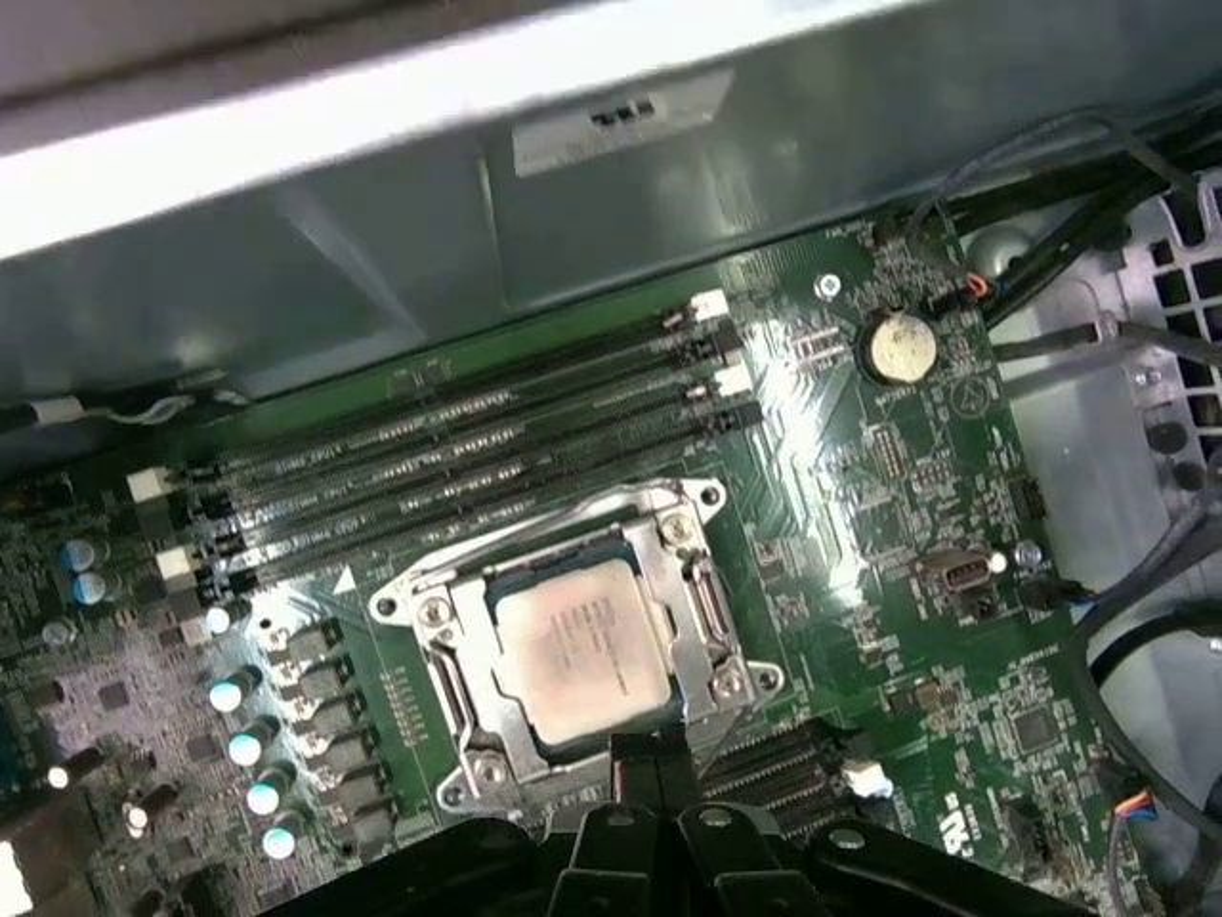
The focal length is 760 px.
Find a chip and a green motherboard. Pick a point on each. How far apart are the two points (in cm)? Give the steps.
Chip: at (583, 663), depth ~ 20.5 cm
Green motherboard: at (867, 486), depth ~ 22.1 cm
Offset in the image plane ~ 9.5 cm
Depth offset = 22.1 - 20.5 = 1.6 cm
Distance = sqrt(offset in the image plane**2 + depth offset**2) = sqrt(9.5**2 + 1.6**2) = 9.6 cm
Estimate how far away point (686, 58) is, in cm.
6.3
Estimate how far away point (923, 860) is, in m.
0.100
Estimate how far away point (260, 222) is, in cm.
10.1
